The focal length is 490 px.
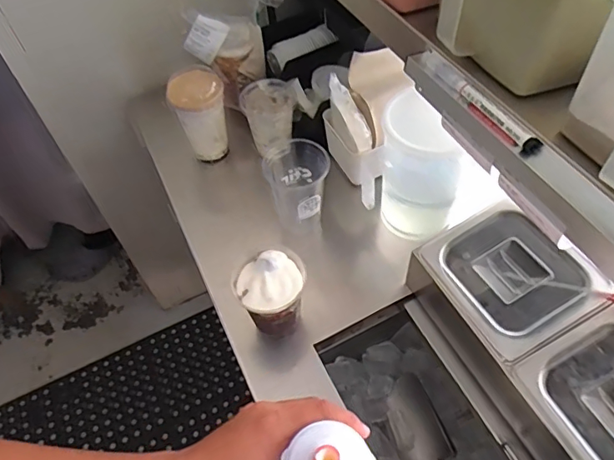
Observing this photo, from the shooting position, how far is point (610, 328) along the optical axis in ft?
1.83

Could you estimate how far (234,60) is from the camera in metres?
0.82

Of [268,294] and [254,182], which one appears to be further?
[254,182]

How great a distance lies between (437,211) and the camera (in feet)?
2.49

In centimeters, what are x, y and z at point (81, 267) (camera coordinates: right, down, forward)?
(-77.7, 12.3, 169.0)

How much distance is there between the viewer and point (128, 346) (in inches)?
61.53

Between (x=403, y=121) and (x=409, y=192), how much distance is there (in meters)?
0.10

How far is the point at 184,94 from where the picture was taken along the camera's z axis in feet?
2.45

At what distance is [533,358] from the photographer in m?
0.56

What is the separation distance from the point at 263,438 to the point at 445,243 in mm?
357

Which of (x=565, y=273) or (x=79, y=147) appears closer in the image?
(x=565, y=273)

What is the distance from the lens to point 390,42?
2.482 feet

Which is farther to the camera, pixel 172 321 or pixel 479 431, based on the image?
pixel 172 321

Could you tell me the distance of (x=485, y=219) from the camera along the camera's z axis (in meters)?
0.66

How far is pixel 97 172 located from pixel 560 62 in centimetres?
118.4

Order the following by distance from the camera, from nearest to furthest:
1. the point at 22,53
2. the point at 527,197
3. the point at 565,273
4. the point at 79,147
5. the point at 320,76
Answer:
the point at 527,197
the point at 565,273
the point at 320,76
the point at 22,53
the point at 79,147

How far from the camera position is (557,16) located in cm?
37.9

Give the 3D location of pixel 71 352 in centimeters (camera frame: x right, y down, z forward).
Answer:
(-73.0, 37.3, 154.1)

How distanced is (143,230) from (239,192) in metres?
0.56

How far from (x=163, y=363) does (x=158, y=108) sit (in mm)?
869

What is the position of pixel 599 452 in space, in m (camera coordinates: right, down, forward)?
(0.295, 0.222, 0.520)

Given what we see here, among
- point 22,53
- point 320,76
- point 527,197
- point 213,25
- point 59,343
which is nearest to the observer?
point 527,197

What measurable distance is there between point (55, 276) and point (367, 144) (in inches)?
53.64
